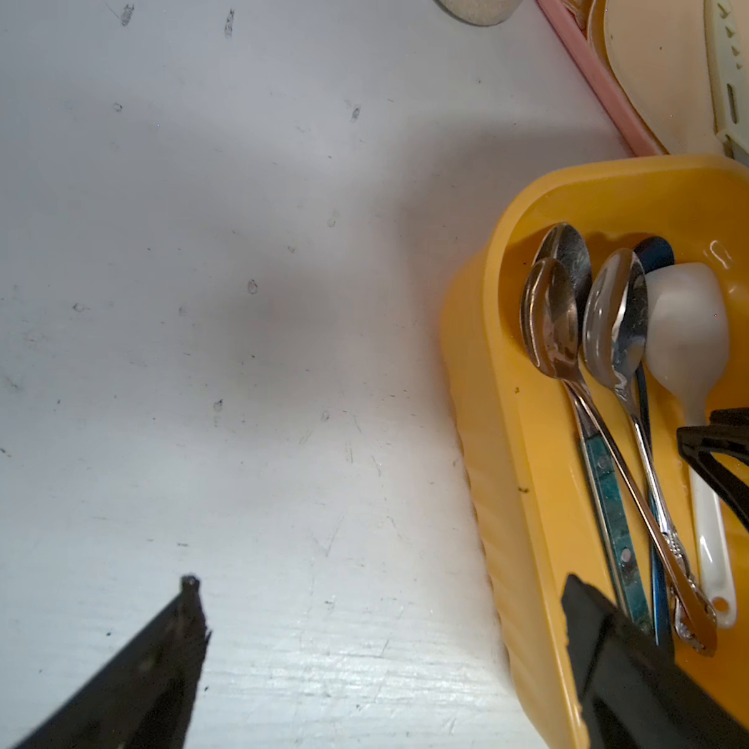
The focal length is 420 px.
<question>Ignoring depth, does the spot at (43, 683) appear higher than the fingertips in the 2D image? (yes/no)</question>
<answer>no</answer>
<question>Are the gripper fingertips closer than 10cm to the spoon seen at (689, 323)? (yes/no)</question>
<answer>no</answer>
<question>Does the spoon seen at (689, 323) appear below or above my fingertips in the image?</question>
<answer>above</answer>
